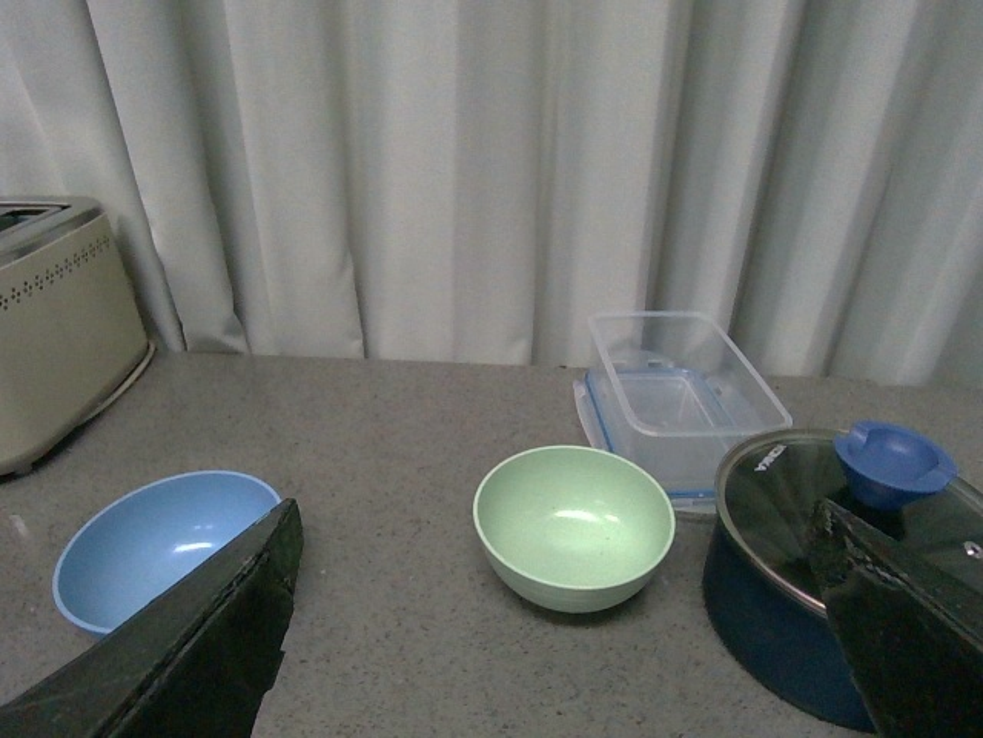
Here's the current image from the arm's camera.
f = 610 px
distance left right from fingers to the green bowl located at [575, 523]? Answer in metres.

Estimate: 0.055 metres right.

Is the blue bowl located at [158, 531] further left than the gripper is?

yes

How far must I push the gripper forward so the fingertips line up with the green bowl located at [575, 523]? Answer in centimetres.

27.8 centimetres or so.

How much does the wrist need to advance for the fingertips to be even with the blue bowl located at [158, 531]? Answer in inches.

9.9 inches.

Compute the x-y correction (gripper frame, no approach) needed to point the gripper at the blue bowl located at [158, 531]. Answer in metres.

Move the gripper 0.254 metres left and 0.252 metres down.

